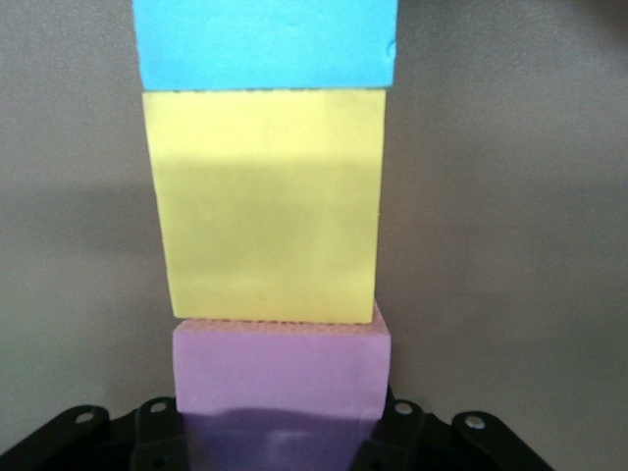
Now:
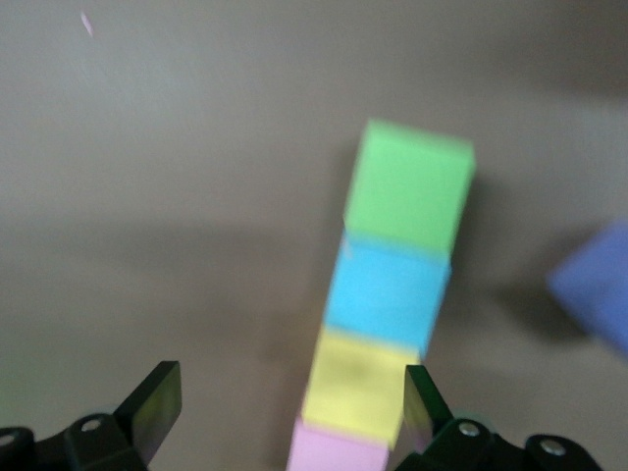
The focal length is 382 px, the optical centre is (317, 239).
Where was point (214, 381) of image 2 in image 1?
[51, 250]
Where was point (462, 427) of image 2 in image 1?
on the gripper
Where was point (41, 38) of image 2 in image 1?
out of view
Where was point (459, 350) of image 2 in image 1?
[468, 97]
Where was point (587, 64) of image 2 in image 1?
out of view
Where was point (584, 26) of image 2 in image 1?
out of view
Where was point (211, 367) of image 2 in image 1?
[38, 227]
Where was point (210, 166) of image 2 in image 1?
out of view
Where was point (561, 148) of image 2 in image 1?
out of view
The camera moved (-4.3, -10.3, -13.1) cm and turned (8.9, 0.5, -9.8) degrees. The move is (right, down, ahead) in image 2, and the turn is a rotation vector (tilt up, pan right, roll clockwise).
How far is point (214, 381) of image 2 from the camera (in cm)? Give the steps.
Match in image 1: (51, 250)
Lens distortion: small
Corrected for the turn = (51, 250) rotated by (-8.9, -0.5, 9.8) degrees = (41, 263)
Shift in x = 41 - 214 = -173 px
Pixels from centre = 41 - 317 = -276 px
Depth = (focal length · move right - pixels from centre · move ahead) / shift = (382 · (-4.3) - (-276) · (-13.1)) / (-173) = (-1642.6 - 3615.6) / (-173) = -5258.2 / (-173) = 30.4 cm
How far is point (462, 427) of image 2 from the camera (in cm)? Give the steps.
Match in image 1: it moves with the camera, so can't triangulate
Depth ≈ 10.5 cm
